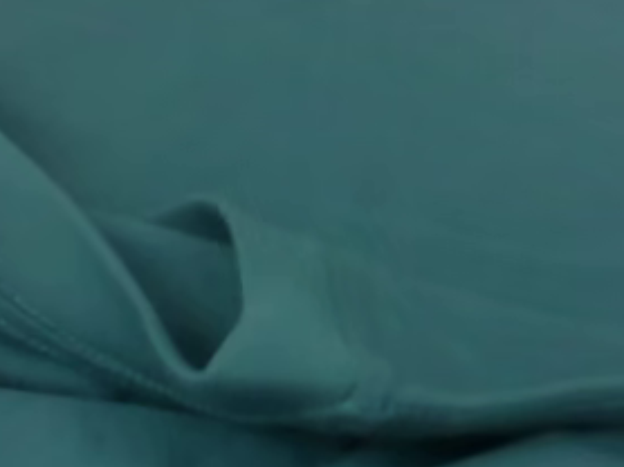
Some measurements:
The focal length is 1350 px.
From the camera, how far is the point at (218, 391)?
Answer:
~277 mm
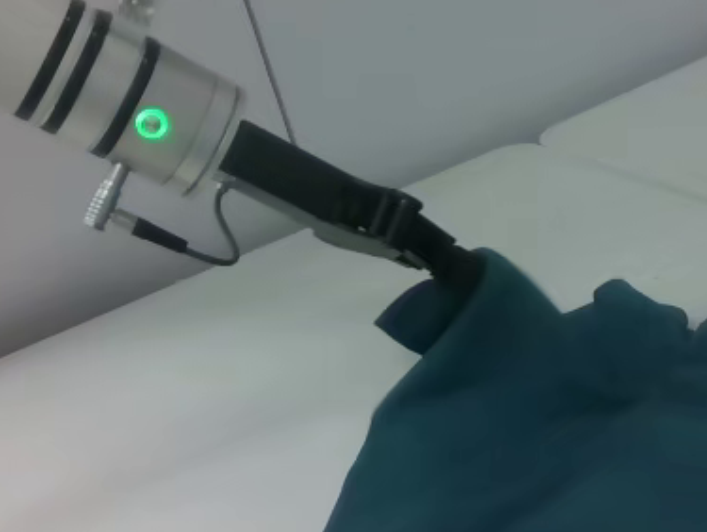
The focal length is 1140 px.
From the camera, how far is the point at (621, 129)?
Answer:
~857 mm
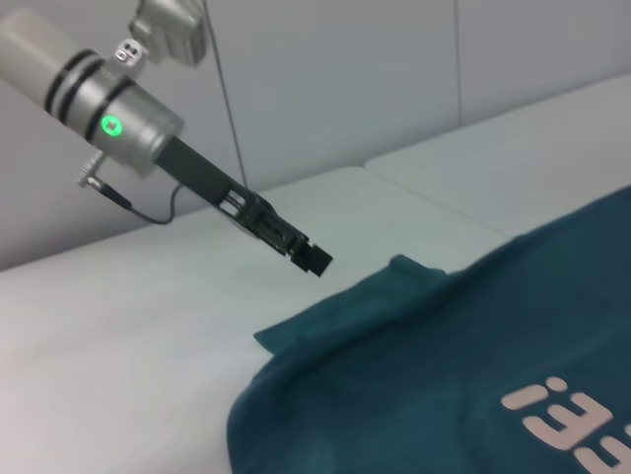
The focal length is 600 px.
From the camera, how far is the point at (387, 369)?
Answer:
~477 mm
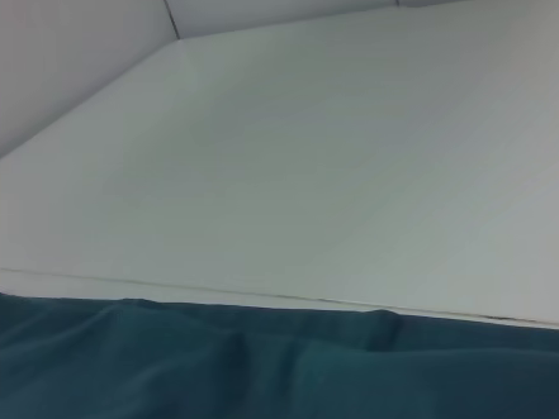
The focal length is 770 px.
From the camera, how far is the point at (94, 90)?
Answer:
~1107 mm
